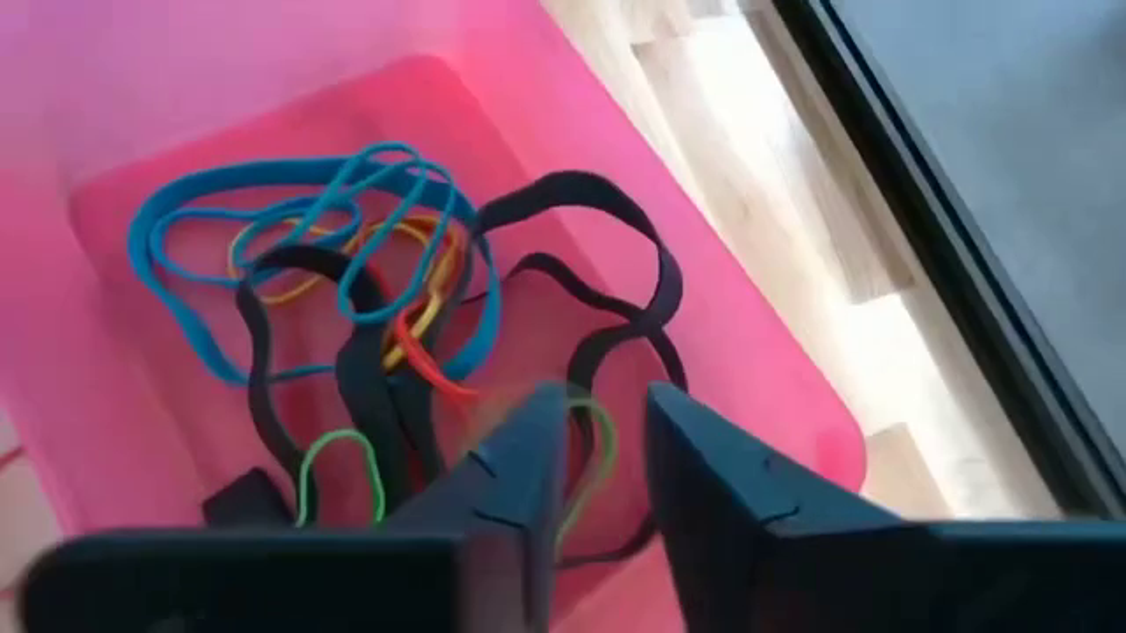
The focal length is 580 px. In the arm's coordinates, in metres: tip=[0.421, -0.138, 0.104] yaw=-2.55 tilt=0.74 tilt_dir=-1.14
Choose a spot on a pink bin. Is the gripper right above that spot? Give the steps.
Pink bin: at (162, 88)
Where the gripper would land: (544, 473)
Gap right in the picture ≈ -0.148 m
Gap up in the picture ≈ 0.132 m
Picture right, in the arm's axes = (cos(yaw), sin(yaw)) = (cos(-2.55), sin(-2.55)) = (-0.830, -0.558)
Picture up, in the arm's axes = (-sin(yaw), cos(yaw)) = (0.558, -0.830)
Move = gap right × picture right + gap up × picture up = -0.148 × (-0.830, -0.558) + 0.132 × (0.558, -0.830) = (0.196, -0.027) m
Target = tip + move = (0.421, -0.138) + (0.196, -0.027) = (0.617, -0.165) m
Distance to move = √(0.196² + (-0.027)²) = 0.198 m
Lined up (within 0.02 m)? 0.198 ≥ 0.02, so no
